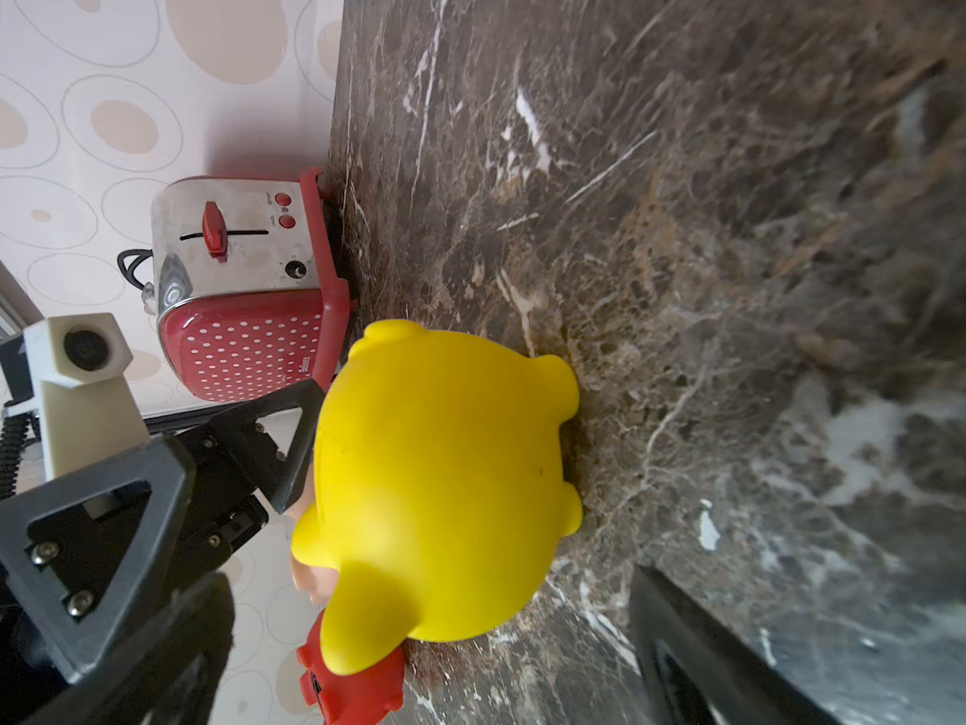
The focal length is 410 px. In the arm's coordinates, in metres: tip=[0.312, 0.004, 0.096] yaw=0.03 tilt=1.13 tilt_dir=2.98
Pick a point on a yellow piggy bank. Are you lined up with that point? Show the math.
Yellow piggy bank: pixel (442, 512)
Going straight down, the gripper lands at: (680, 494)
Gap right in the image ≈ -0.028 m
Gap up in the image ≈ -0.003 m
Image right, in the arm's axes = (cos(yaw), sin(yaw)) = (cos(0.03), sin(0.03)) = (1.000, 0.030)
Image up, in the arm's axes = (-sin(yaw), cos(yaw)) = (-0.030, 1.000)
Move = gap right · image right + gap up · image up = -0.028 · (1.000, 0.030) + (-0.003) · (-0.030, 1.000) = (-0.028, -0.004) m
New position = tip + move = (0.312, 0.004) + (-0.028, -0.004) = (0.284, 0.000) m
Distance to move = √((-0.028)² + (-0.004)²) = 0.028 m
Lined up (within 0.02 m)? 0.028 ≥ 0.02, so no
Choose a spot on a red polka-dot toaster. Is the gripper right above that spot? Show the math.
Red polka-dot toaster: pixel (249, 293)
Going straight down, the gripper lands at: (680, 494)
Gap right in the image ≈ -0.358 m
Gap up in the image ≈ 0.023 m
Image right, in the arm's axes = (cos(yaw), sin(yaw)) = (cos(0.03), sin(0.03)) = (1.000, 0.030)
Image up, in the arm's axes = (-sin(yaw), cos(yaw)) = (-0.030, 1.000)
Move = gap right · image right + gap up · image up = -0.358 · (1.000, 0.030) + 0.023 · (-0.030, 1.000) = (-0.359, 0.012) m
New position = tip + move = (0.312, 0.004) + (-0.359, 0.012) = (-0.047, 0.016) m
Distance to move = √((-0.359)² + 0.012²) = 0.359 m
Lined up (within 0.02 m)? 0.359 ≥ 0.02, so no
